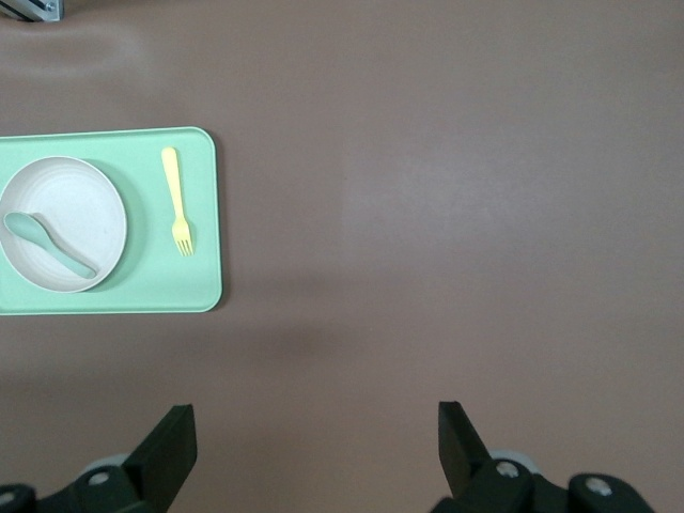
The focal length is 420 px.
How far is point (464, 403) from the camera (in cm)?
58.1
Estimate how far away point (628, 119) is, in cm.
53.8
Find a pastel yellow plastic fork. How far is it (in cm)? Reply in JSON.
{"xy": [169, 159], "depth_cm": 59.1}
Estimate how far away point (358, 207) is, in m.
0.577
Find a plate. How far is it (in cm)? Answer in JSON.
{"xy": [62, 191], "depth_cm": 60.7}
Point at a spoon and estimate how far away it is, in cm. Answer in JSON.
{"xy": [19, 223], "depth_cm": 59.9}
